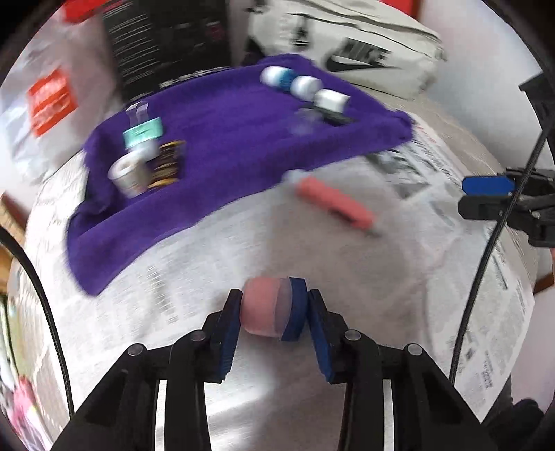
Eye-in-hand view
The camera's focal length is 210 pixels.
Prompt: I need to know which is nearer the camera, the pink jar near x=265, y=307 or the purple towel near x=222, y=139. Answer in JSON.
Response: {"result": "pink jar"}

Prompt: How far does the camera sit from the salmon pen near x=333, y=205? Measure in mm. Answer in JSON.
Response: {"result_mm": 154}

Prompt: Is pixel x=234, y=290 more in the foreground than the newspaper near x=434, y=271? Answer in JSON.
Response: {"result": true}

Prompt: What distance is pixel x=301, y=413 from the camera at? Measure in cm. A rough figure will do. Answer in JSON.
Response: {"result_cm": 9}

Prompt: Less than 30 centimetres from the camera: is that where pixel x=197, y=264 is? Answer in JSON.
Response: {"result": true}

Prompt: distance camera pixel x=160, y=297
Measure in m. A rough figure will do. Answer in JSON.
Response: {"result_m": 0.13}

